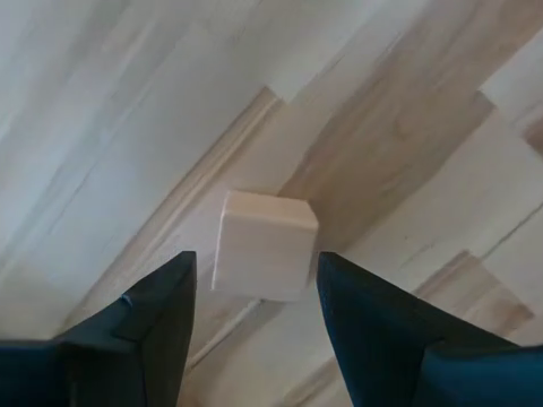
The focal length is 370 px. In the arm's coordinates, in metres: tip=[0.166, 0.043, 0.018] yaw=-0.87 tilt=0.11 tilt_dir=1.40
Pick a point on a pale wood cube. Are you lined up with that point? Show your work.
Pale wood cube: pixel (268, 224)
Where the gripper would land: (263, 257)
Gap right in the image ≈ 0.001 m
Gap up in the image ≈ 0.011 m
Image right, in the arm's axes = (cos(yaw), sin(yaw)) = (cos(-0.87), sin(-0.87)) = (0.645, -0.764)
Image up, in the arm's axes = (-sin(yaw), cos(yaw)) = (0.764, 0.645)
Move = gap right × image right + gap up × image up = 0.001 × (0.645, -0.764) + 0.011 × (0.764, 0.645) = (0.009, 0.006) m
Target = tip + move = (0.166, 0.043) + (0.009, 0.006) = (0.175, 0.049) m
Distance to move = √(0.009² + 0.006²) = 0.011 m
Lined up (within 0.02 m)? 0.011 < 0.02, so yes
